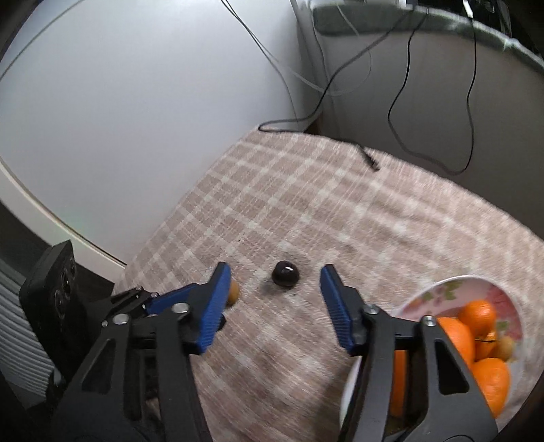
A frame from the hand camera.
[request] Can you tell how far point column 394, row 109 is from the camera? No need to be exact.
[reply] 0.38 meters
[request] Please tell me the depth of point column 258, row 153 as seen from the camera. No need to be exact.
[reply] 0.32 meters
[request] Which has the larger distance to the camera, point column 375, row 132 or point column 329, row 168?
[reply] point column 375, row 132
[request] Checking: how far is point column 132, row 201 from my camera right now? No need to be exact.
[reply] 0.28 meters
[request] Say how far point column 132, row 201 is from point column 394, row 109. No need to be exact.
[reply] 0.56 meters
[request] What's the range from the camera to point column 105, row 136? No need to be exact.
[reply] 0.21 meters
